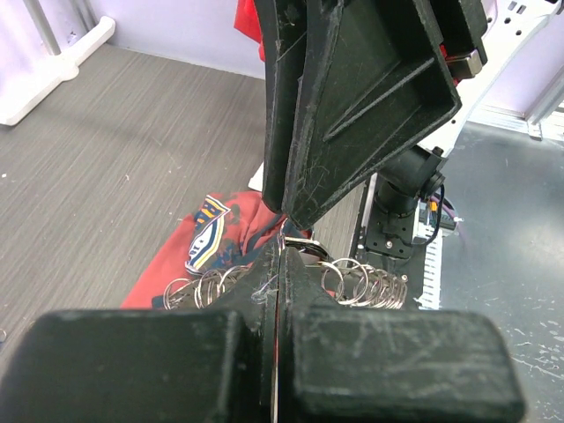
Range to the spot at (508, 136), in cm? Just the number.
67.1
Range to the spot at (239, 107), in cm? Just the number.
69.2
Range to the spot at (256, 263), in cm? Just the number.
11.9
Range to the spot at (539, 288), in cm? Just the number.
49.9
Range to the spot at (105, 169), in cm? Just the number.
59.7
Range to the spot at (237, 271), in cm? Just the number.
43.7
